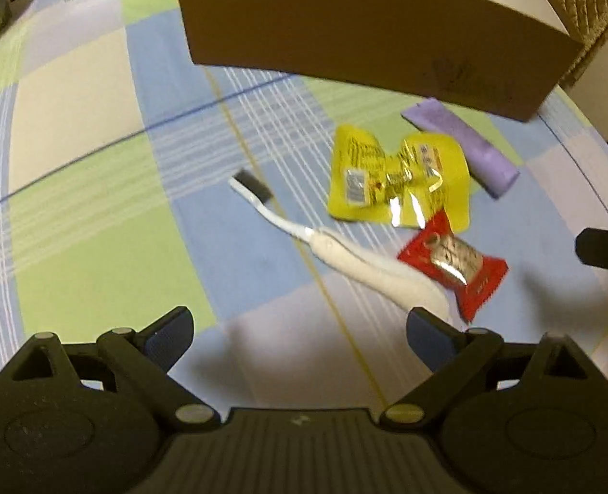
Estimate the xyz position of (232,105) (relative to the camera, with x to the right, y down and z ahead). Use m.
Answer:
(-0.062, -0.123, 0.289)

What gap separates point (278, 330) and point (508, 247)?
0.620 ft

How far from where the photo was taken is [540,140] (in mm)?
300

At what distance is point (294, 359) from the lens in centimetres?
21.9

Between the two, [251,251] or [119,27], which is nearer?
[251,251]

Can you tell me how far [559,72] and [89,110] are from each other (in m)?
0.44

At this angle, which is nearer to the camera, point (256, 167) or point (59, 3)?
point (256, 167)

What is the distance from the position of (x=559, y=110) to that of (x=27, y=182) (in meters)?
0.57

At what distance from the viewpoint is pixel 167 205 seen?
252 millimetres

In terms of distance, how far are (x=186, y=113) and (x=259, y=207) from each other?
11.5 cm

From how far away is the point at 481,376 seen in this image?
2.91 inches

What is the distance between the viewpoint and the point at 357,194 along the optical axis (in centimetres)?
25.1

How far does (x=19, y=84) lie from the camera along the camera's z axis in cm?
28.8

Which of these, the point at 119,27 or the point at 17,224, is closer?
the point at 17,224

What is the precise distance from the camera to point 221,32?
263 millimetres

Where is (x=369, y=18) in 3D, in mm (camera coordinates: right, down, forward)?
(51, -176, 233)

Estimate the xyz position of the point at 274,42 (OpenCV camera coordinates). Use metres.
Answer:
(-0.025, -0.175, 0.271)

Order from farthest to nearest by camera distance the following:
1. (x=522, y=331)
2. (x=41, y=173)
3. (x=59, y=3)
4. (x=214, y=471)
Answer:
1. (x=59, y=3)
2. (x=41, y=173)
3. (x=522, y=331)
4. (x=214, y=471)

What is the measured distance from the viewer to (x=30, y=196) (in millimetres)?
245

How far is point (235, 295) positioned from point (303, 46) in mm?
211

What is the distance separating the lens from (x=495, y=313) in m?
0.23

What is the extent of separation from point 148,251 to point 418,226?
0.639 feet

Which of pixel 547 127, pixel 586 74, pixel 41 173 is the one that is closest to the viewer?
pixel 41 173
